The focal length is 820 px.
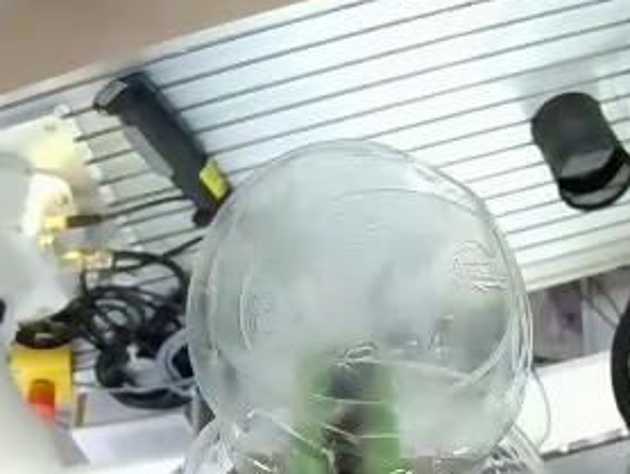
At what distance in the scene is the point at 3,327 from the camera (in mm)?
703

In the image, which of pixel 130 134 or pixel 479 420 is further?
pixel 130 134

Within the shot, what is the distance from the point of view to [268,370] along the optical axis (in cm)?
11.0

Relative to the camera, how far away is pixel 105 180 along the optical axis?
0.840 meters

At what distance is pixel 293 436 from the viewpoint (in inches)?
4.17

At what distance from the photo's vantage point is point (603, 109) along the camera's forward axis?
2.707 feet

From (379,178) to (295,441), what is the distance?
4.2 centimetres

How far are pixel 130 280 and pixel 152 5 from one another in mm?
423

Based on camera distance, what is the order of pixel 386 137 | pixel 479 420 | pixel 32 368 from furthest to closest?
pixel 32 368 → pixel 386 137 → pixel 479 420

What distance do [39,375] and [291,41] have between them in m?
0.521

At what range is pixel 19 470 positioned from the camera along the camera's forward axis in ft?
1.880

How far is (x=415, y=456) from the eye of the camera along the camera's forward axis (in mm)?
104

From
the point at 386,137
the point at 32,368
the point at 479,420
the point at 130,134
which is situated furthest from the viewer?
the point at 32,368

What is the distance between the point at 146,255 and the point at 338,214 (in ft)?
2.497

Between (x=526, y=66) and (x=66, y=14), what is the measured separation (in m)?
0.459

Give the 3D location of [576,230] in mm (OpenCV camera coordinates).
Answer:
(314, -6, 953)

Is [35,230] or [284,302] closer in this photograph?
[284,302]

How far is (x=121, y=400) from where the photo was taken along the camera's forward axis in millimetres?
1082

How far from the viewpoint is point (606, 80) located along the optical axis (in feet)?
2.683

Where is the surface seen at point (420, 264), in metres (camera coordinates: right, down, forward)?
(0.015, 0.004, 0.115)

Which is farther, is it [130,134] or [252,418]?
[130,134]

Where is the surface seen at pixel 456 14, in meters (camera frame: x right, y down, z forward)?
(0.136, -0.212, 0.759)

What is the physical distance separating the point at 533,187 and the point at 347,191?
822mm
